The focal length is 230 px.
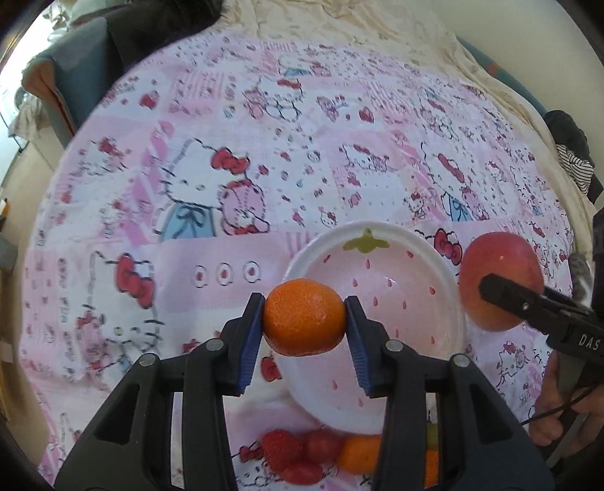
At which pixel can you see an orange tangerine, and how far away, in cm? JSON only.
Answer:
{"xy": [304, 316], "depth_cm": 9.8}

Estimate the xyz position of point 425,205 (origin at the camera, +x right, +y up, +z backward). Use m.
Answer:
(0.148, 0.045, -0.252)

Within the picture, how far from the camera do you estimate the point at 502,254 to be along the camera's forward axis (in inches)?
4.59

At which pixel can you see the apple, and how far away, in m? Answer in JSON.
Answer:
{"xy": [496, 269], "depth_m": 0.115}

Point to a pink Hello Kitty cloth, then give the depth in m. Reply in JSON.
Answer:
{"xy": [226, 188], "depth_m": 0.208}

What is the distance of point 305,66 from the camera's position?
367 millimetres

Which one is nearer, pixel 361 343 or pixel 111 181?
pixel 361 343

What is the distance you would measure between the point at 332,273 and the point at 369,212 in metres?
0.079

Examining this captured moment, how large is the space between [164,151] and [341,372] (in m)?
0.287

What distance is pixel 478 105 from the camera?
1.638ft

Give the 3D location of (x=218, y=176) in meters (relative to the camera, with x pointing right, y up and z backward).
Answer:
(-0.086, 0.066, -0.218)

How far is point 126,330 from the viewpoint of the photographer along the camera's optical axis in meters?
0.142

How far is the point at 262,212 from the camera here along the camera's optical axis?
0.208 metres

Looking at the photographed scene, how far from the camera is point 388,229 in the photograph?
226 millimetres

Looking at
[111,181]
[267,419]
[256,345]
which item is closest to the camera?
[256,345]

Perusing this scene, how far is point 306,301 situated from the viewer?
0.335ft

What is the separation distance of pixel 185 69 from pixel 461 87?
87.2 centimetres

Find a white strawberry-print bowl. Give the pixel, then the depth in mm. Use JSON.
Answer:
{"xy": [384, 264], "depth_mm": 230}

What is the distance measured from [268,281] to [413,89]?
513 millimetres

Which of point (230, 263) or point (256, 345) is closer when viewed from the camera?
point (256, 345)

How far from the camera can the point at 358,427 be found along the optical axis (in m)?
0.138
